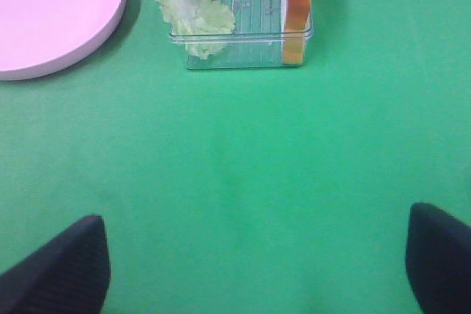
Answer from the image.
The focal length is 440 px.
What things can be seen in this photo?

There is a curved-edged dish, a see-through basket holding a pale leafy item and an orange-brown item, and two dark gripper fingers on a tabletop.

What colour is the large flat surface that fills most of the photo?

Green

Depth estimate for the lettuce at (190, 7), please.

I'd estimate 0.445 m.

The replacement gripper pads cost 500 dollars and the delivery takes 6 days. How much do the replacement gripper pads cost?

500 dollars

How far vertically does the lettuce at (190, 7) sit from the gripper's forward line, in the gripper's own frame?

That's 0.025 m up, gripper frame.

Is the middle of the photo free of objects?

Yes, the middle of the photo shows only the bare surface.

